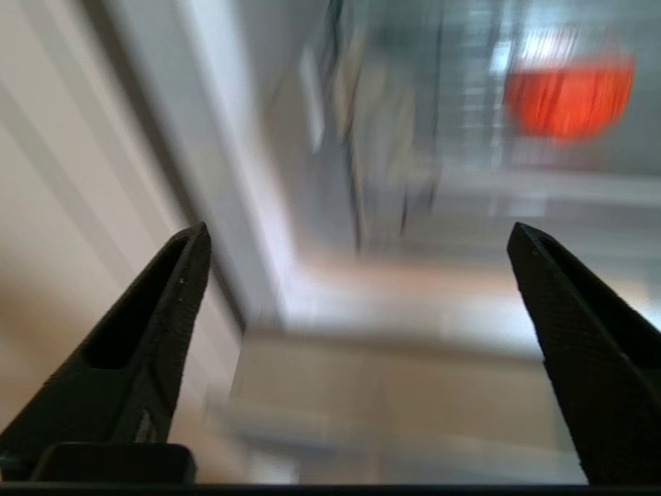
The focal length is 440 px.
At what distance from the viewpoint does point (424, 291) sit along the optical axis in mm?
288

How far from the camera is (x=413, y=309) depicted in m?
0.293

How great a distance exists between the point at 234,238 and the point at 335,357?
0.325 ft

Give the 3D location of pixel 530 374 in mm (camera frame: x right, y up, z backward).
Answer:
(120, -76, -264)

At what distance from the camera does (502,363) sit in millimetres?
270

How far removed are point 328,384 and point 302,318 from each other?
5.1 centimetres

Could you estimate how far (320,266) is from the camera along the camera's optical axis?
0.288 meters

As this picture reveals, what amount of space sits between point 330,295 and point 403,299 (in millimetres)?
49

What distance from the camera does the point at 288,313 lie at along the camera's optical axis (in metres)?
0.307

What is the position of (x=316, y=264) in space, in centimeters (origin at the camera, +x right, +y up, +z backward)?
(-0.9, -1.0, -28.7)

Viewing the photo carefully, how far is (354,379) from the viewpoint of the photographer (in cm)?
27.2

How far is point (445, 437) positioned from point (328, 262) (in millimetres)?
123

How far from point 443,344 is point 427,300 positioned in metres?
0.029

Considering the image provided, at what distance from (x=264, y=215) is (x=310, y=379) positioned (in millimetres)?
106

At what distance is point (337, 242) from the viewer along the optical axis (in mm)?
289

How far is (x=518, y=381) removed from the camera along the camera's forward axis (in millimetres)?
262

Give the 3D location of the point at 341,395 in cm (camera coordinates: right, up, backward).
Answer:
(0.7, -8.9, -26.6)

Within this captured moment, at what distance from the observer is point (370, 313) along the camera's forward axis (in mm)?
300
